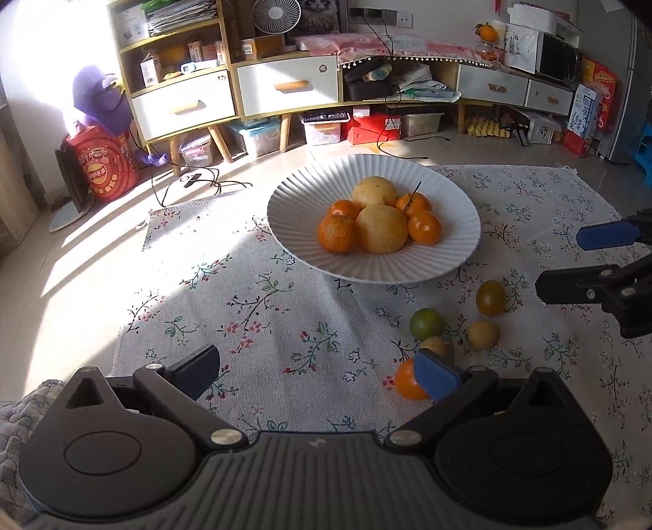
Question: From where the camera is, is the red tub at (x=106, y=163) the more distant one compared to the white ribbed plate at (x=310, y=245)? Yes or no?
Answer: Yes

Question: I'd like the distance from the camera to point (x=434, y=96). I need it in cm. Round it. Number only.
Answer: 97

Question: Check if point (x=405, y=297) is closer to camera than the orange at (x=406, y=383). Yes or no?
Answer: No

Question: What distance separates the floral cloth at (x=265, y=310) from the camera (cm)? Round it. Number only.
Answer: 24

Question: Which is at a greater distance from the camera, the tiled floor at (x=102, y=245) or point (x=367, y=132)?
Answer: point (x=367, y=132)

